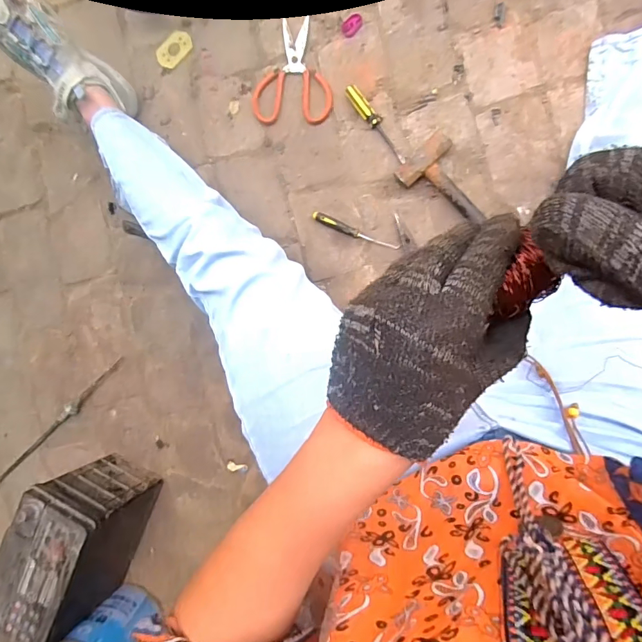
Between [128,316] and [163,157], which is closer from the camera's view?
[163,157]

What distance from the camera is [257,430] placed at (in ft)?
1.628

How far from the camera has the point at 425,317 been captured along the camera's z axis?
0.204 m

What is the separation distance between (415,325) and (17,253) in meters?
0.920

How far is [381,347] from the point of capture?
216mm

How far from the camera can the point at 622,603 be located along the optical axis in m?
0.221

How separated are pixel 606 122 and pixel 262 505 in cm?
70.4

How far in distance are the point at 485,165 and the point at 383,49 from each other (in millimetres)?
272

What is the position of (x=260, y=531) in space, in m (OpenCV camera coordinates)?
(-0.038, 0.132, 0.269)

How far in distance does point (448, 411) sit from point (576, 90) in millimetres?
746

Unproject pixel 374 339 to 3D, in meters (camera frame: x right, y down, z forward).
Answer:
(0.027, 0.010, 0.219)

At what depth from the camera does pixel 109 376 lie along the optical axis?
826mm

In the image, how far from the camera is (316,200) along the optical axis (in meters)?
0.779

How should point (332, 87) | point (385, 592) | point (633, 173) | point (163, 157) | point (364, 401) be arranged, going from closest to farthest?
point (633, 173)
point (364, 401)
point (385, 592)
point (163, 157)
point (332, 87)

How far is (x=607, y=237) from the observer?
174mm

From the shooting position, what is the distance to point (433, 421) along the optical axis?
0.715ft

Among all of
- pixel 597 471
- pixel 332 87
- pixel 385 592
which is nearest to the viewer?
pixel 385 592

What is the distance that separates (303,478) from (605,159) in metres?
0.222

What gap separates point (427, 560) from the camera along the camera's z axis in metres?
0.302

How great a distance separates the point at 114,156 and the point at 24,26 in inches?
8.65

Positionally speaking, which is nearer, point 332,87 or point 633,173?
point 633,173

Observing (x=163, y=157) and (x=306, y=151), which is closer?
(x=163, y=157)

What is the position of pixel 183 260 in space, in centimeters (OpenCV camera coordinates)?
(-17.8, -7.7, 55.6)
